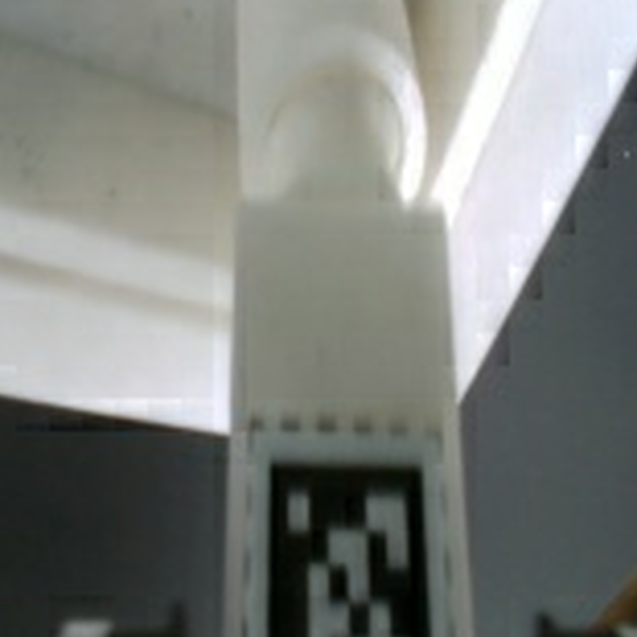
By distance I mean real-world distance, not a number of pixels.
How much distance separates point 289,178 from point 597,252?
0.115 m

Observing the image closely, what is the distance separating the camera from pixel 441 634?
82mm

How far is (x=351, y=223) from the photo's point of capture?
0.095 m

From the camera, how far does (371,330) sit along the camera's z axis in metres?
0.091

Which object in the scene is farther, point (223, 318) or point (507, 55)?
point (223, 318)

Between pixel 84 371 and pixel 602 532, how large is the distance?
0.674ft

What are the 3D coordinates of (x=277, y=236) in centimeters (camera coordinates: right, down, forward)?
(-0.6, -0.7, 9.3)

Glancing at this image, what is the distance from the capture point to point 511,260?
0.439ft

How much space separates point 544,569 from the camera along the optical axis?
0.265 metres

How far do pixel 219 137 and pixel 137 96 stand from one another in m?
0.017

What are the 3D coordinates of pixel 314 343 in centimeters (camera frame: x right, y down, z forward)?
(-0.1, 0.2, 9.0)

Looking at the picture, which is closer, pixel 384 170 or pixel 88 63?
pixel 384 170

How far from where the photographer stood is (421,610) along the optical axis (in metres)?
0.083

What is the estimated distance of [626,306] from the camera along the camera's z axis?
19.5cm

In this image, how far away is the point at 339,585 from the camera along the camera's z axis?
0.082 m

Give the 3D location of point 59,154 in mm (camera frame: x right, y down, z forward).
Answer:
(-48, -17, 120)

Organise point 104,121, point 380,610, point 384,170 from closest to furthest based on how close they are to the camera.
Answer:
point 380,610 < point 384,170 < point 104,121

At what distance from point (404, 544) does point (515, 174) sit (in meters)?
0.056

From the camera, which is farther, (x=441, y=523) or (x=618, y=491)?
(x=618, y=491)

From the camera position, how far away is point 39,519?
20.8cm

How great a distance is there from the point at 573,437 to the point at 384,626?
6.39 inches

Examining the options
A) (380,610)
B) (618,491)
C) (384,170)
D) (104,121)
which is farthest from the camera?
(618,491)
